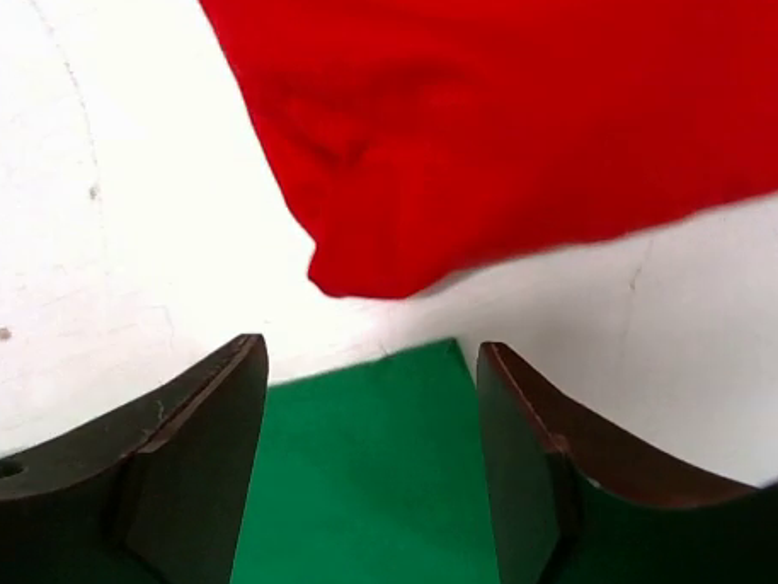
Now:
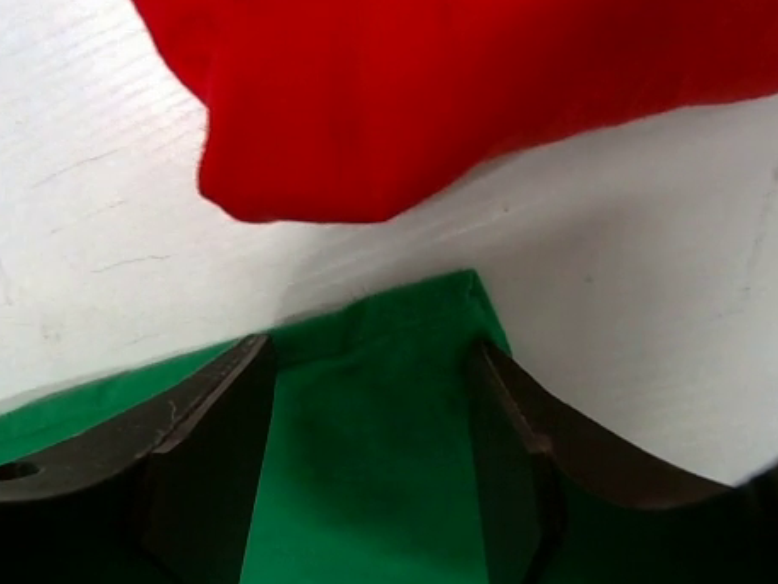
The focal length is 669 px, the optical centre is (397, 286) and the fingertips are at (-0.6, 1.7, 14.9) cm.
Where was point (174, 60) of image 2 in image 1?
[297, 210]
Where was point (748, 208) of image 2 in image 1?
[617, 305]
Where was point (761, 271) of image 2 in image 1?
[629, 344]
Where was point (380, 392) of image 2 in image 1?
[396, 416]
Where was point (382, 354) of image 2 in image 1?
[398, 390]
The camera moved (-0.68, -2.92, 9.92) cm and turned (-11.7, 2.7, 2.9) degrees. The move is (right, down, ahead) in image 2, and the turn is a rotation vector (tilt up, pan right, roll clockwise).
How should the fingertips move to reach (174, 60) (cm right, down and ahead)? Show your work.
Match in image 1: (297, 210)
Lens distortion: small
Corrected for the turn = (297, 210) rotated by (11.7, -2.7, -2.9) degrees = (252, 71)
Shift in x = 252 - 174 = 78 px
Pixels from centre = 252 - 397 = -145 px
Depth = (focal length · move right - pixels from centre · move ahead) / shift = (669 · (-0.68) - (-145) · 9.92) / 78 = (-454.92 - (-1438.4)) / 78 = 983.48 / 78 = 12.6 cm
Right of the camera = (x - centre x) · depth / focal length = (174 - 397) · 12.6 / 669 = -4.2 cm
Down from the camera = (y - centre y) · depth / focal length = (60 - 286) · 12.6 / 669 = -4.3 cm
Offset = (right, down, depth) - fingertips = (-4.2, -4.3, 12.6) - (-0.6, 1.7, 14.9) = (-3.6, -6.0, -2.3) cm
Between the fingers? no
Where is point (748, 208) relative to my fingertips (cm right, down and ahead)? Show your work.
Match in image 1: (617, 305)
Lens distortion: small
Corrected for the turn = (617, 305) rotated by (11.7, -2.7, -2.9) degrees = (583, 157)
Shift in x = 583 - 748 = -165 px
Pixels from centre = 583 - 397 = 186 px
Depth = (focal length · move right - pixels from centre · move ahead) / shift = (669 · (-0.68) - 186 · 9.92) / (-165) = (-454.92 - 1845.12) / (-165) = -2300.04 / (-165) = 13.9 cm
Right of the camera = (x - centre x) · depth / focal length = (748 - 397) · 13.9 / 669 = 7.3 cm
Down from the camera = (y - centre y) · depth / focal length = (208 - 286) · 13.9 / 669 = -1.6 cm
Offset = (right, down, depth) - fingertips = (7.3, -1.6, 13.9) - (-0.6, 1.7, 14.9) = (7.9, -3.3, -1.0) cm
Between the fingers? no
